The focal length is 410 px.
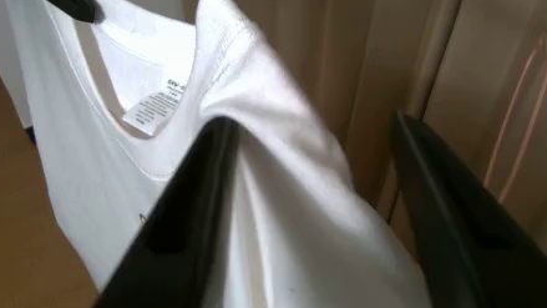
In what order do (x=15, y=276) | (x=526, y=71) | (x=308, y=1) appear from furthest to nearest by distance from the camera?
(x=15, y=276), (x=308, y=1), (x=526, y=71)

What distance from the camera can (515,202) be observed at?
0.872 m

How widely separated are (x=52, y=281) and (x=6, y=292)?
0.481 feet

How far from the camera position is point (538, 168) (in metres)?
0.789

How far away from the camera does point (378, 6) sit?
869mm

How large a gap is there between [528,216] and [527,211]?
0.038ft

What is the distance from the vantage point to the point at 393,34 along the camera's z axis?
87.5 cm

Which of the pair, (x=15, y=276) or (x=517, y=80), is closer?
(x=517, y=80)

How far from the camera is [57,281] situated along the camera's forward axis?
1.422 m

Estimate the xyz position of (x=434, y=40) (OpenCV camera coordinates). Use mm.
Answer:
(333, -235, 810)

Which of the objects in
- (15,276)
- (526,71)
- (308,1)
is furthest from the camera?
(15,276)

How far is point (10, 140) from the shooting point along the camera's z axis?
6.359 ft

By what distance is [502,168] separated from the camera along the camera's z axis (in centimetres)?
87.2

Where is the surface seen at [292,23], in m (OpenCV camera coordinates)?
(0.052, -0.367, 1.110)

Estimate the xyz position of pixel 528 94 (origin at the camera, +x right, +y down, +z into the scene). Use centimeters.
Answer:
(48.4, -11.4, 73.5)

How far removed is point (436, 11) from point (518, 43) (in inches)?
6.43

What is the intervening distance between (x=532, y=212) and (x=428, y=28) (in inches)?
18.12

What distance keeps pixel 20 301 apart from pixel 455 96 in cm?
148.6

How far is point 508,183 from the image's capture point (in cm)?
82.8

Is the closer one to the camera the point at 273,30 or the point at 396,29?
the point at 396,29

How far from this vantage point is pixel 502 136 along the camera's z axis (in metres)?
0.826

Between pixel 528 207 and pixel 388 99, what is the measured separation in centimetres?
39.7
